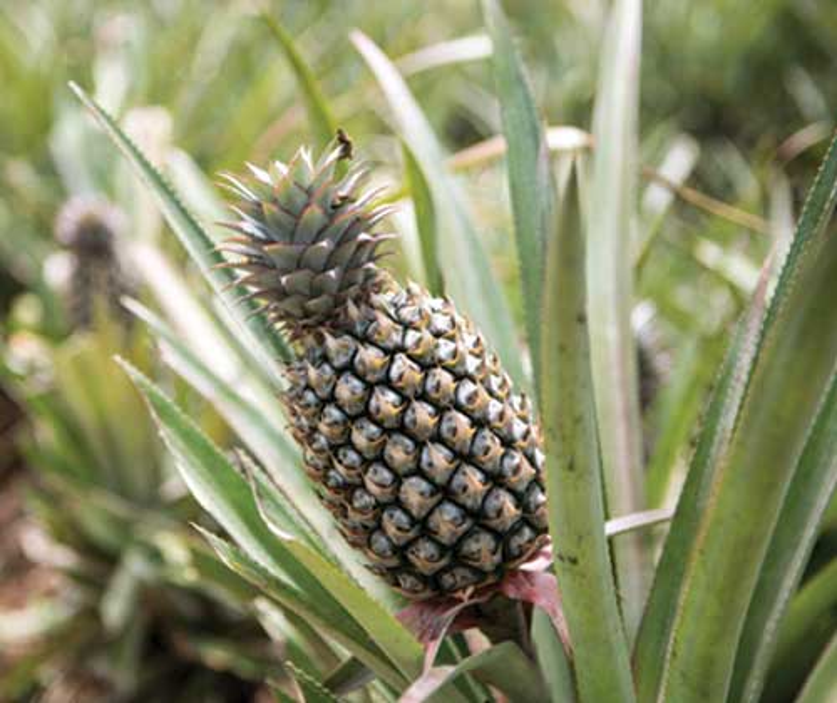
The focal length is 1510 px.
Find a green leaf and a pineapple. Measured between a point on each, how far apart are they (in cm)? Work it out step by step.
Green leaf: at (695, 497), depth ≈ 79.3 cm
Pineapple: at (387, 387), depth ≈ 74.9 cm
Gap across the image ≈ 17.1 cm
Depth gap = 79.3 - 74.9 = 4.4 cm
Total distance = √(gap across the image² + depth gap²) = √(17.1² + 4.4²) = 17.7 cm
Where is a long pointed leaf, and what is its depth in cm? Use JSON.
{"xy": [449, 211], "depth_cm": 96.5}
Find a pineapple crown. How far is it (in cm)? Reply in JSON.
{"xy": [307, 236], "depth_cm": 76.0}
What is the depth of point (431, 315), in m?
0.77
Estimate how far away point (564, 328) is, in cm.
62.5
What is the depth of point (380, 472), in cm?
74.8
